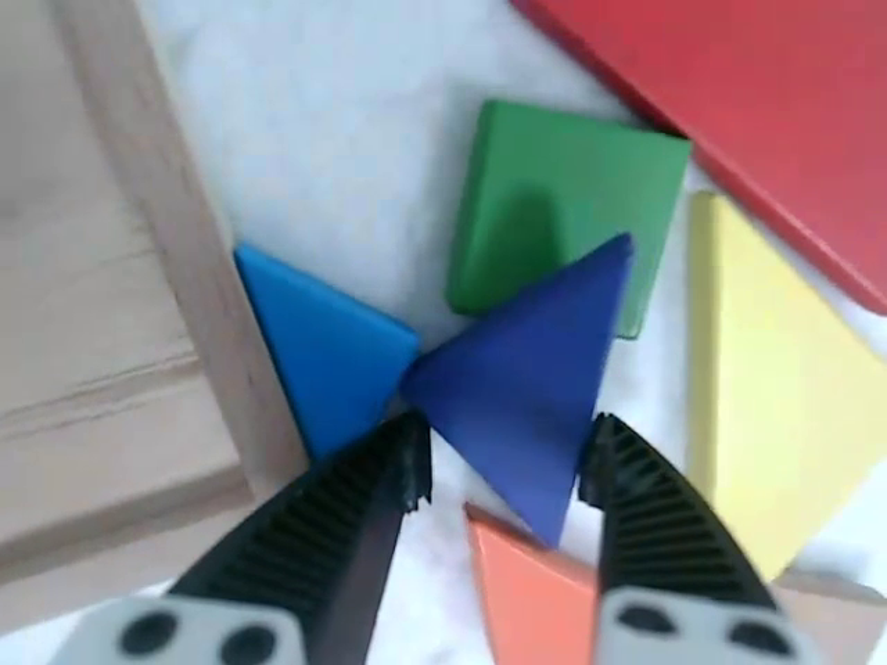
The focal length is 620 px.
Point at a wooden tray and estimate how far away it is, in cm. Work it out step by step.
Pixel: (182, 277)
Opposite edges: (152, 49), (152, 581)
Span in the image = 581 − 49 = 532 px
True span ≈ 9.1 cm
Depth = focal length × true span ÷ span in the image = 620 × 9.1 ÷ 532 = 10.6 cm
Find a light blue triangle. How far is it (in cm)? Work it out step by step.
Pixel: (326, 348)
Opposite edges: (271, 355), (384, 313)
Span in the image = √((384 − 271)² + (355 − 313)²) = 121 px
True span ≈ 2.1 cm
Depth = focal length × true span ÷ span in the image = 620 × 2.1 ÷ 121 = 10.8 cm
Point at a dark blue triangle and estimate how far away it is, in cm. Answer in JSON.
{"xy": [527, 376], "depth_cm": 10.3}
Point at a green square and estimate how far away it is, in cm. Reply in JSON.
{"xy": [555, 194], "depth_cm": 10.7}
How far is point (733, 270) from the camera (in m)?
0.113
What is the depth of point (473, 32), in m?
0.099
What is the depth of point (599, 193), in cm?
10.8
